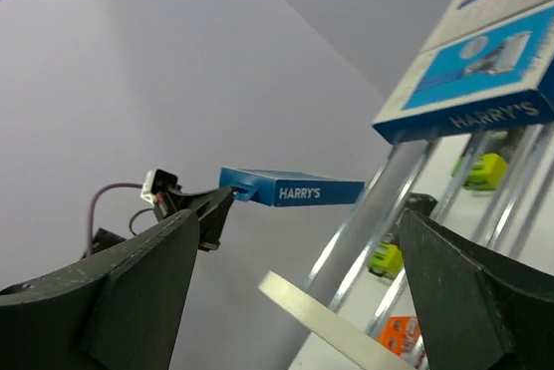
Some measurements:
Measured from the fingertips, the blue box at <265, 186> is 32.5 cm away.
